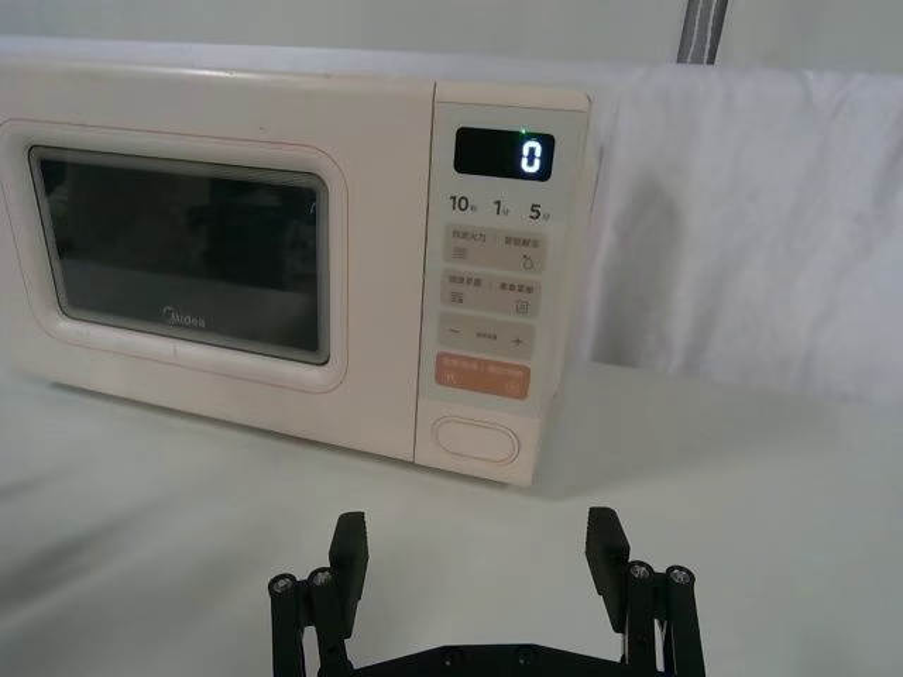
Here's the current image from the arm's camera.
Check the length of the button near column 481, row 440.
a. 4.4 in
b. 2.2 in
b

